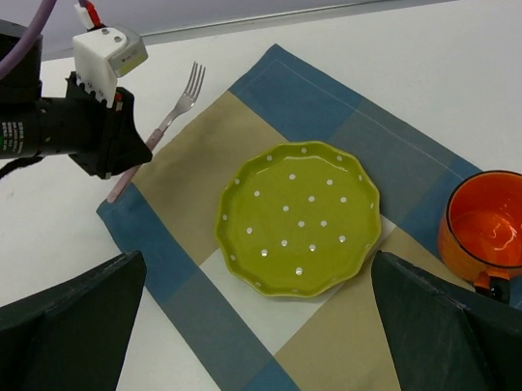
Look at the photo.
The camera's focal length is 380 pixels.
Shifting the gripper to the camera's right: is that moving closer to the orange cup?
yes
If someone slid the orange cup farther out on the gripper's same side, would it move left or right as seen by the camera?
right
